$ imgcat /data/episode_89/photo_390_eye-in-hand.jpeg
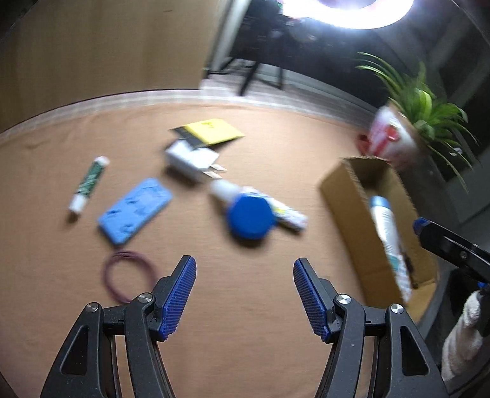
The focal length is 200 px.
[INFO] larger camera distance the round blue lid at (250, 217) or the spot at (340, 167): The spot at (340, 167)
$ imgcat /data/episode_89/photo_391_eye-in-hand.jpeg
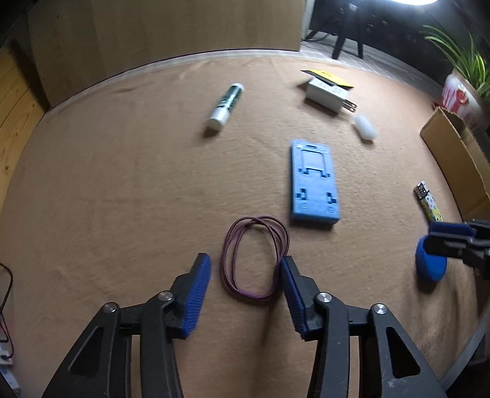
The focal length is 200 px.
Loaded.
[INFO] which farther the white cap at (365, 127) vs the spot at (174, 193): The white cap at (365, 127)
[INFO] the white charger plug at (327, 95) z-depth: 7.5 inches
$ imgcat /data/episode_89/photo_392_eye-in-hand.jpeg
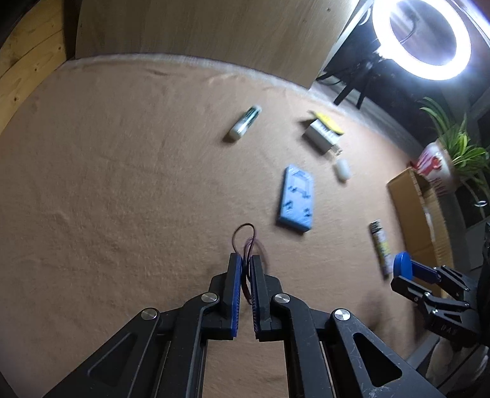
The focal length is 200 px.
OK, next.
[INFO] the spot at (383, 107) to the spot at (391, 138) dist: 6.4 inches
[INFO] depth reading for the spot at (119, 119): 7.3 inches
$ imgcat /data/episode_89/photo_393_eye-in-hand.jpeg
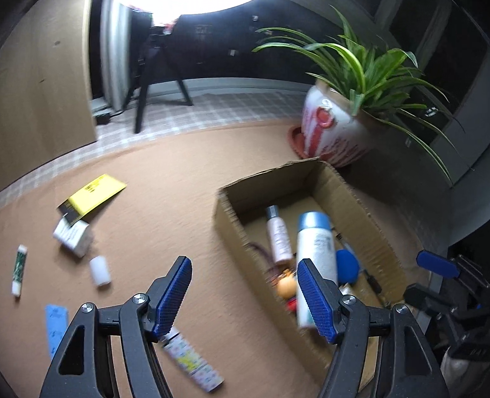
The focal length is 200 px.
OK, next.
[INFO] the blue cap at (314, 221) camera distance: 9.2 inches
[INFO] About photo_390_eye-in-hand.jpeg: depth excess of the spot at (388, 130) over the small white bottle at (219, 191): 4.0 inches
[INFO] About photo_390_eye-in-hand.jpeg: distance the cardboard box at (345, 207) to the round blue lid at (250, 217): 5.3 inches
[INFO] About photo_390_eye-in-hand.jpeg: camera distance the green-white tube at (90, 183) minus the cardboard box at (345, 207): -3.1 inches
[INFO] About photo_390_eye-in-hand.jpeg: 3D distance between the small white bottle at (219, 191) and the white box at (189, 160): 1.8 inches
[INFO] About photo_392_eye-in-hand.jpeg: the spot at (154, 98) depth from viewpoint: 8.6 inches
